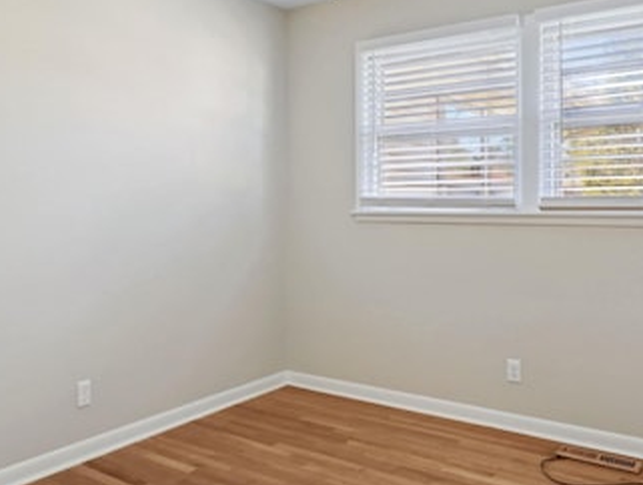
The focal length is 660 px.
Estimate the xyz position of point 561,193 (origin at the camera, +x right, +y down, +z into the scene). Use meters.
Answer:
(1.22, -0.26, 3.51)

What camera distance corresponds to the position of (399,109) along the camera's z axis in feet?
13.2

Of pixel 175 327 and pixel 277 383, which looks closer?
pixel 175 327

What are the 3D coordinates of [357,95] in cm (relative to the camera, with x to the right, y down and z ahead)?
(21, -92, 413)

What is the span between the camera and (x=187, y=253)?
12.2 ft

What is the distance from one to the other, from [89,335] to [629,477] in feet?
8.40

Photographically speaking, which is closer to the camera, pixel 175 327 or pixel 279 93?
pixel 175 327

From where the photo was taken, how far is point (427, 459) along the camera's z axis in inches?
129

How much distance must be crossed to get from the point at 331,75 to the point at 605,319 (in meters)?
2.14

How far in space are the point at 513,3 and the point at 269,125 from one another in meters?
1.62

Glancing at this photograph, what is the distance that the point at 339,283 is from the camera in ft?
14.0

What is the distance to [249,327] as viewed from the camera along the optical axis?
4.22m

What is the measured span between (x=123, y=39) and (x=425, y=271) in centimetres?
212

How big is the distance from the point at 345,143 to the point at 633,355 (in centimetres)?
198

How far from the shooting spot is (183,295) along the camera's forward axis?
3706mm

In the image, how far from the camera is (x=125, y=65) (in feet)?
10.8

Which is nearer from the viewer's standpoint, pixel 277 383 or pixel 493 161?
pixel 493 161

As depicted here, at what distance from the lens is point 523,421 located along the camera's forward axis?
3.67 metres

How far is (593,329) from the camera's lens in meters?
3.46

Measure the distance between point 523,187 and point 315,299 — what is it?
1507 millimetres

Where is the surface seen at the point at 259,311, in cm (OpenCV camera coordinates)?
(-41, 44, 429)
